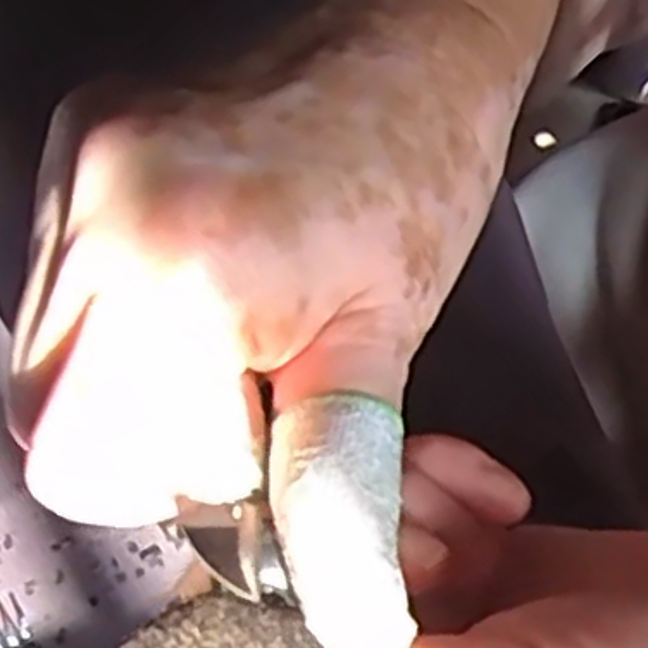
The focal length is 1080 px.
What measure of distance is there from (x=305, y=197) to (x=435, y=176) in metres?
0.028

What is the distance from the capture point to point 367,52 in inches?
7.65

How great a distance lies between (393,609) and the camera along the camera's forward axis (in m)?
0.158

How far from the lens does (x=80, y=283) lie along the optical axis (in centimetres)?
17.2

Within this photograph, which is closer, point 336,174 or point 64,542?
point 336,174

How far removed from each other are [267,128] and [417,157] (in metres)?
0.027

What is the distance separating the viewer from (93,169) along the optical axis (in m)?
0.171

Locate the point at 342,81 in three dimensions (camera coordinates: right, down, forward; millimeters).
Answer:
(3, -43, 188)

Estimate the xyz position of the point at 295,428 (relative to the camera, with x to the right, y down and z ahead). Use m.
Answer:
(-0.004, 0.016, 0.168)

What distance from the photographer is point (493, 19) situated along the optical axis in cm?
21.0

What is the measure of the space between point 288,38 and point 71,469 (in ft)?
0.289

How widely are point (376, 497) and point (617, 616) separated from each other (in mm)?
45

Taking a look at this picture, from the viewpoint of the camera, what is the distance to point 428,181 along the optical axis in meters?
0.184

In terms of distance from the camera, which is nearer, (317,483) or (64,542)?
(317,483)

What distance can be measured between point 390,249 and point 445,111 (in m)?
0.031

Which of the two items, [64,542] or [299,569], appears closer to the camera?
[299,569]

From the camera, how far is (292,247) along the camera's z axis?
16.7 cm

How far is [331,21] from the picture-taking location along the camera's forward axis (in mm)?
204

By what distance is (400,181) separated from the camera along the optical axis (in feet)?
0.591

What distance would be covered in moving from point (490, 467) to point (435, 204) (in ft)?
0.178

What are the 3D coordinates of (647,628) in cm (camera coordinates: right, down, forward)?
(5.1, 4.8, 17.1)
